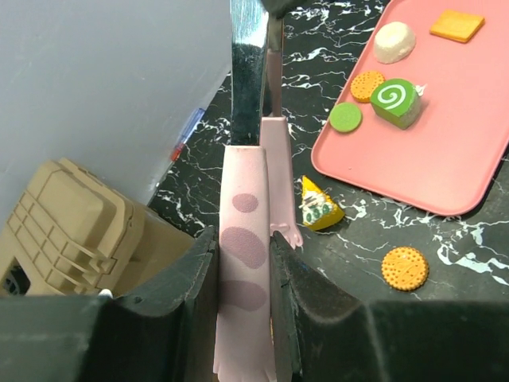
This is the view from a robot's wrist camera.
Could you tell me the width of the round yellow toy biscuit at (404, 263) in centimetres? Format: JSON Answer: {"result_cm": 4.8}
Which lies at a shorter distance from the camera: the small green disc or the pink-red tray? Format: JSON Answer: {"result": "pink-red tray"}
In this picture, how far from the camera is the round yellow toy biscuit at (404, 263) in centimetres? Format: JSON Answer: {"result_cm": 38.2}
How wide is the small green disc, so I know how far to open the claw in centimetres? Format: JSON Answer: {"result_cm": 4.4}
